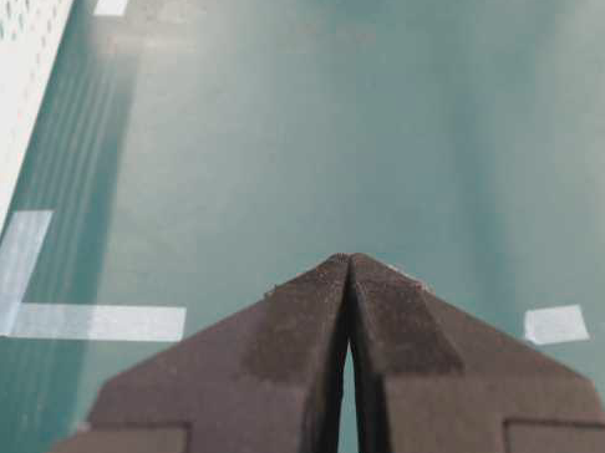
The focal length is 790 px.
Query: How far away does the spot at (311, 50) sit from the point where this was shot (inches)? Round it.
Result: approximately 18 inches
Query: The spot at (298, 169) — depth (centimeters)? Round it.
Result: approximately 39 centimeters
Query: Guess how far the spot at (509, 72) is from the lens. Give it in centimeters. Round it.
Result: approximately 45 centimeters
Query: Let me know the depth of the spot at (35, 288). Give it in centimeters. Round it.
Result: approximately 34 centimeters
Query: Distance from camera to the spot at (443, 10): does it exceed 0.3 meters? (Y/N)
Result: Y
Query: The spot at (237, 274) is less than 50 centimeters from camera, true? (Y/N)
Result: Y
